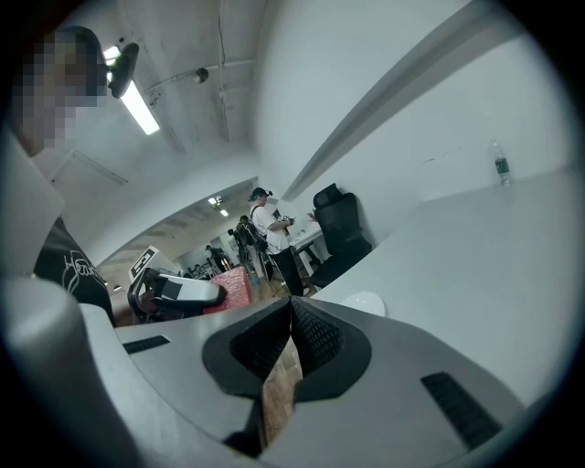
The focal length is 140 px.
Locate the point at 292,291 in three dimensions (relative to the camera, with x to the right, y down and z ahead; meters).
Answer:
(0.003, 0.795, 1.752)

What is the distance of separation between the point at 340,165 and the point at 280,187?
1268 millimetres

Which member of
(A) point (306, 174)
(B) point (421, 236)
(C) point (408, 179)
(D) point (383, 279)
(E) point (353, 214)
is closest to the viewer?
(D) point (383, 279)

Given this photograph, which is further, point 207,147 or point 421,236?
point 207,147

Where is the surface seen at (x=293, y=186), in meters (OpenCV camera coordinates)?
(0.017, -0.656, 1.984)

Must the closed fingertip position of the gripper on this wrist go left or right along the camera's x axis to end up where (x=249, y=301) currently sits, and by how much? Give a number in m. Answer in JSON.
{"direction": "left", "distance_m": 0.035}

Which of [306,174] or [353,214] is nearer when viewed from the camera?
[353,214]

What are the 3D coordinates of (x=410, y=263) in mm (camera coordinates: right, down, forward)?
(325, 89, 308)

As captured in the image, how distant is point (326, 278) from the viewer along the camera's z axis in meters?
1.099

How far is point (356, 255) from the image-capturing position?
46.37 inches

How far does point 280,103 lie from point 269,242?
1.573 m

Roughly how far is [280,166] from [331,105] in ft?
4.010

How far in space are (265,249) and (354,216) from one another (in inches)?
42.53

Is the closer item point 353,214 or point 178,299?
point 178,299

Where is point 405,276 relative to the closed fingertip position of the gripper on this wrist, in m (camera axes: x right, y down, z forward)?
(0.289, 0.060, 0.175)

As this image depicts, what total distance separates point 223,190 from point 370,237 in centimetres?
244.2

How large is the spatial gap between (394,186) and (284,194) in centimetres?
168.9

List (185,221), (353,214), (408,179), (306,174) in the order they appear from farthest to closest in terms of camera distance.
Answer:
(185,221), (306,174), (353,214), (408,179)

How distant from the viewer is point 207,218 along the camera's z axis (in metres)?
4.199

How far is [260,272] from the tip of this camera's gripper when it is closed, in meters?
3.512

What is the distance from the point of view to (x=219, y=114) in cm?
180.3

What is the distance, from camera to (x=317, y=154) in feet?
3.883

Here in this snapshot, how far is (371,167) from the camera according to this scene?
0.896 metres

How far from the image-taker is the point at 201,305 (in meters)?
0.116

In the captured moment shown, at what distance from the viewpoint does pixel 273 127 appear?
149.6 centimetres

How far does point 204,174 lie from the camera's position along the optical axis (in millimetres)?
2181

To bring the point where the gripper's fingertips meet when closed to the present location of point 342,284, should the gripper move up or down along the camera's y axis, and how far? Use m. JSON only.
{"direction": "down", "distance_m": 0.117}
